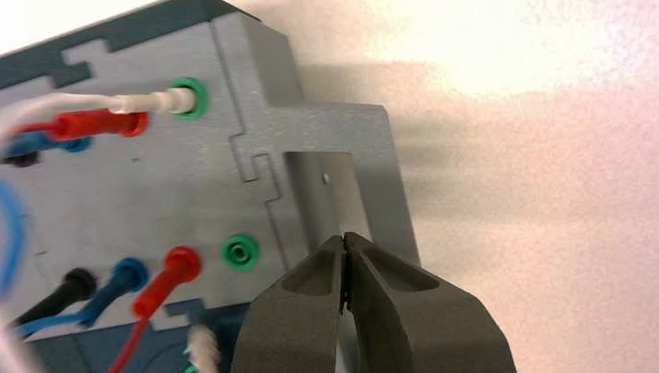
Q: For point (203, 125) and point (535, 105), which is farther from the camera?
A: point (535, 105)
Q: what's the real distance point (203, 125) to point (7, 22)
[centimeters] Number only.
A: 18.3
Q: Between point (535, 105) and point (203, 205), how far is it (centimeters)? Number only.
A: 18.1
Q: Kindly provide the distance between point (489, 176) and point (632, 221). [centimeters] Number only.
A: 8.6
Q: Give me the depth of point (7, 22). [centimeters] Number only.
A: 22.2
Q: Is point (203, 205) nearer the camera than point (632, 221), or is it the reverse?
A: point (203, 205)
